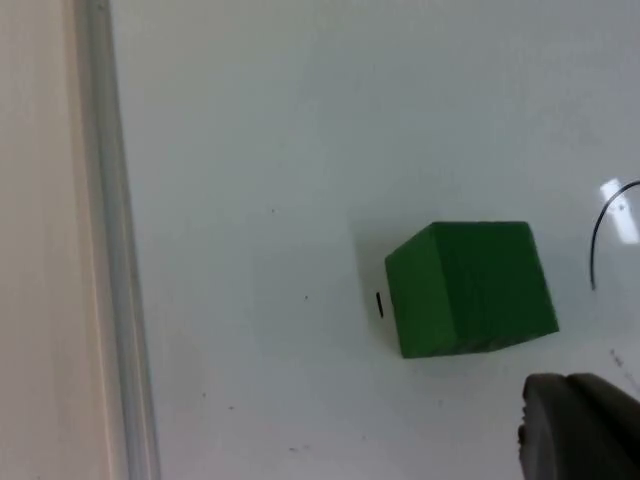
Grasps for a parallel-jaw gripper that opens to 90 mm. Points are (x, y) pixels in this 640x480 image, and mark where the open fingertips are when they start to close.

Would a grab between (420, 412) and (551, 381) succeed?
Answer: No

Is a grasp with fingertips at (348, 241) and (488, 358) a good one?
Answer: No

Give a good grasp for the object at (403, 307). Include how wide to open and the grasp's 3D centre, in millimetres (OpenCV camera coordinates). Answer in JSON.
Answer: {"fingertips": [[423, 214], [487, 389]], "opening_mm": 83, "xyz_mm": [58, 21, 274]}

